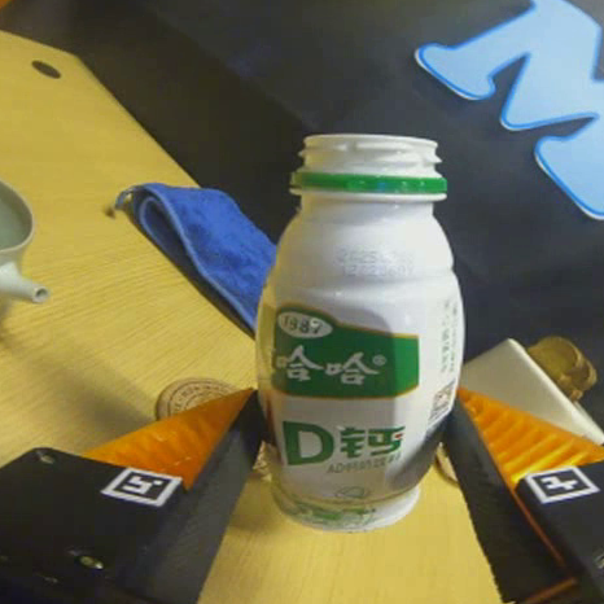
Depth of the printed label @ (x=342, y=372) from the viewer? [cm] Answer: 9.8 cm.
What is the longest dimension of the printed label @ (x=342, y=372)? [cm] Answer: 3.9 cm.
